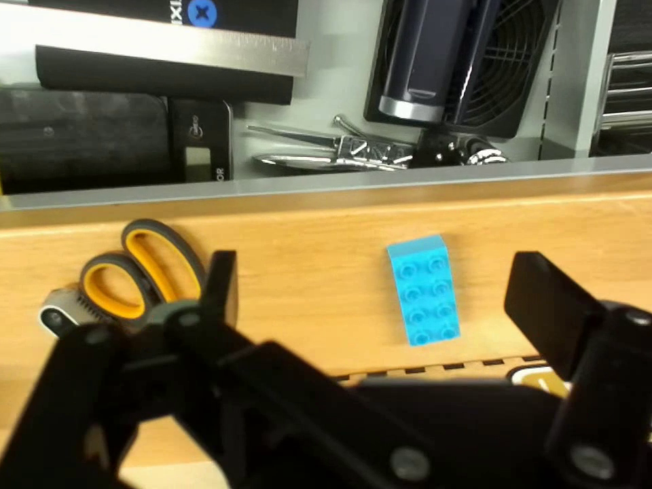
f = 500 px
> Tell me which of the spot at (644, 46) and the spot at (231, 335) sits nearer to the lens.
the spot at (231, 335)
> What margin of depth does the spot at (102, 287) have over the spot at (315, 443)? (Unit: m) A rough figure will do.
0.25 meters
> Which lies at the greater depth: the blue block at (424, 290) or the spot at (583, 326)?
the blue block at (424, 290)
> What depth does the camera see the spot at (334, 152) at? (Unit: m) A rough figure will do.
0.43 meters
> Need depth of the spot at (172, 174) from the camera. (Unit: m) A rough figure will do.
0.40 meters
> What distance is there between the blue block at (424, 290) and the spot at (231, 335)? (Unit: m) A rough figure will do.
0.23 meters
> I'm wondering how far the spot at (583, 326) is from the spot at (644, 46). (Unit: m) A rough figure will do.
0.36 meters
